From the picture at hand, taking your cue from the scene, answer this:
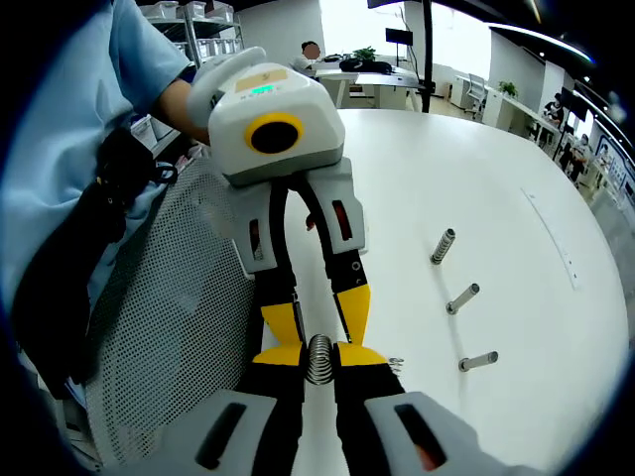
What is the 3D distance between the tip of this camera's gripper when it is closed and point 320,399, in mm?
105

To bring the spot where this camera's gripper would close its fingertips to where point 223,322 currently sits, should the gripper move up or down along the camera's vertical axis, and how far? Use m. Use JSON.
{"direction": "down", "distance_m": 0.030}

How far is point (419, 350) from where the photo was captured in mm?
190

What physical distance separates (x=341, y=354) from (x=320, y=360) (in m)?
0.017

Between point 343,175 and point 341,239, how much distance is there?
0.043 metres

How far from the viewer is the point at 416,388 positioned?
16.5cm

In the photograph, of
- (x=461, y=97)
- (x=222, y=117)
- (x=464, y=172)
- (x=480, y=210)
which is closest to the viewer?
(x=222, y=117)

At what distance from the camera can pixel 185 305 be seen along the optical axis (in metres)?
0.182

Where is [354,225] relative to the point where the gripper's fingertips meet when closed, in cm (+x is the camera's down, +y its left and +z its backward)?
(-7.4, -1.7, -0.3)

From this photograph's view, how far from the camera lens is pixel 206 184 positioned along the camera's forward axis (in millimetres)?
227

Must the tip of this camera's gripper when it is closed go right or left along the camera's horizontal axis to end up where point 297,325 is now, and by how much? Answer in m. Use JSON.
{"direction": "left", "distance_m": 0.019}

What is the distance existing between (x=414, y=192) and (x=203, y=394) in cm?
42.3

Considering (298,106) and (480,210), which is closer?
(298,106)

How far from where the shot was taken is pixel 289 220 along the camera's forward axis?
321mm

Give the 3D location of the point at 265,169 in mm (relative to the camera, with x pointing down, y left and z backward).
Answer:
(-45, 33, -115)

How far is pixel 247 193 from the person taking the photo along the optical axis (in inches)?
5.15

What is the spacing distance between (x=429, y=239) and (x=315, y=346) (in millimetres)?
237

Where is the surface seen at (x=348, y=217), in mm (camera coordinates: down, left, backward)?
(-18, -17, -129)

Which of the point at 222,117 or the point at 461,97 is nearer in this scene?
the point at 222,117

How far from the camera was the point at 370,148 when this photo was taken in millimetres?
439

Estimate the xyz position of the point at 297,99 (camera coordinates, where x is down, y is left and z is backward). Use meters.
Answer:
(-0.063, 0.010, -0.074)

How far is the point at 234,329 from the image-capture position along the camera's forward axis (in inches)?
8.91

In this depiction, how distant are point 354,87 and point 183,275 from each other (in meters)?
4.142

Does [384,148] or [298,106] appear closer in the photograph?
[298,106]

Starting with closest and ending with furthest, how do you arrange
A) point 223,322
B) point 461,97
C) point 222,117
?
point 222,117 → point 223,322 → point 461,97

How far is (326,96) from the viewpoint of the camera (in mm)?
79

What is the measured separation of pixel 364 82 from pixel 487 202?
70.5cm
